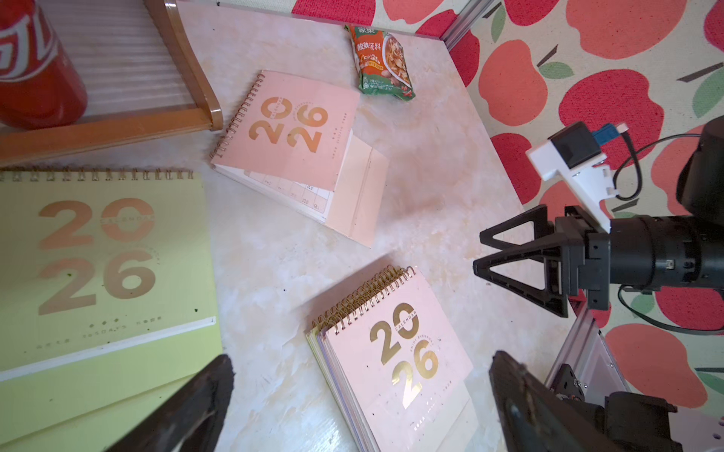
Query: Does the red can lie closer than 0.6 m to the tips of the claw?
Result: Yes
